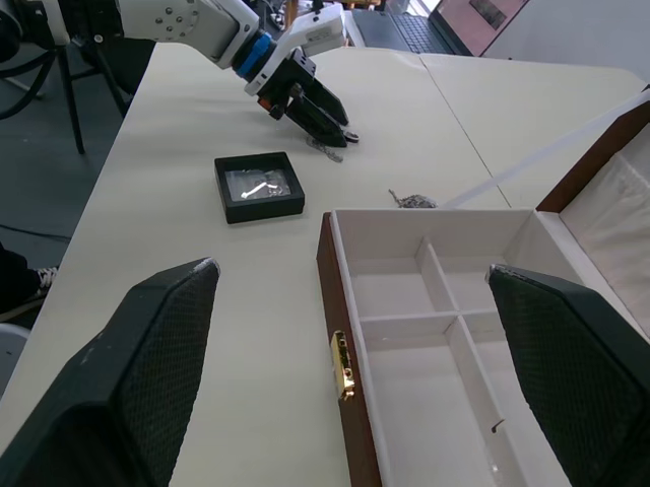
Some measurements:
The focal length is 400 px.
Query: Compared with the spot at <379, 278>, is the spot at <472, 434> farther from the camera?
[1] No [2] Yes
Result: 1
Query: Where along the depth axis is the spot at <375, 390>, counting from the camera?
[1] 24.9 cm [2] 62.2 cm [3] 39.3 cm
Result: 1
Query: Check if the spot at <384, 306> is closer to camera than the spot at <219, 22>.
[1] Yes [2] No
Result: 1
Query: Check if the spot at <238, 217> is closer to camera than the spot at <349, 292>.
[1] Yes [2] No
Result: 2
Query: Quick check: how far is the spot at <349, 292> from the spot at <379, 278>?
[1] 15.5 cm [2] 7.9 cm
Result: 2
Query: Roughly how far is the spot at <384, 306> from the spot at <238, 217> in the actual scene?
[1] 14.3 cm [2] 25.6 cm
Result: 1
